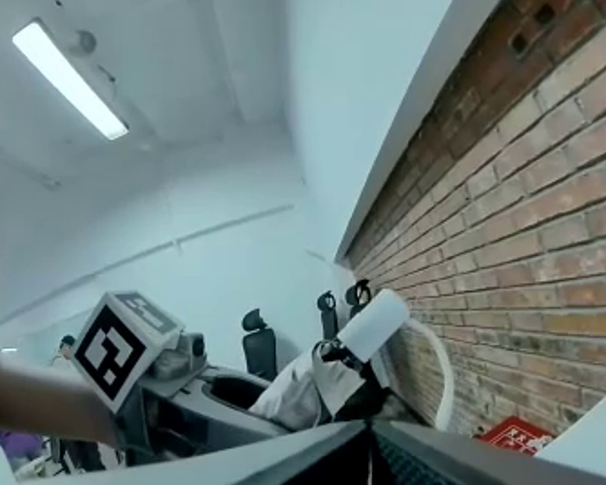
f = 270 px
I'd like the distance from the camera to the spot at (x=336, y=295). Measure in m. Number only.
2.485
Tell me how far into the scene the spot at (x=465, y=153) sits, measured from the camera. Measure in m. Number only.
0.590
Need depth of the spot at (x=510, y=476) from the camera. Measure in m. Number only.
0.045
